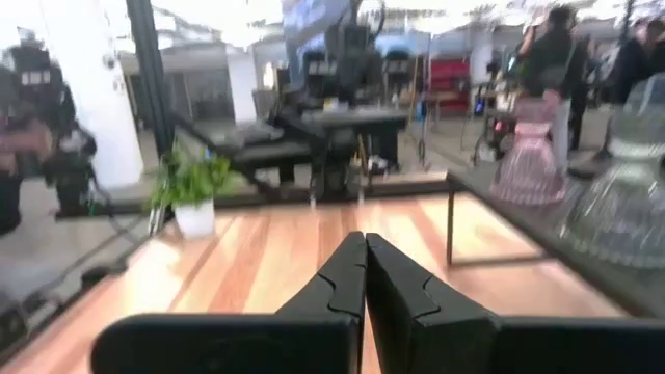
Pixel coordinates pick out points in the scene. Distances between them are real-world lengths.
* **line length pixel (302, 212) to pixel (504, 304):** 0.422 m.
* **line length pixel (349, 171) to pixel (451, 58):** 4.423 m.
* **line length pixel (167, 261) to pixel (507, 23):** 5.120 m.
* **larger camera distance pixel (504, 304) or pixel (302, 212):** Pixel (302, 212).
* **pixel (167, 261) observed depth:** 0.543 m.
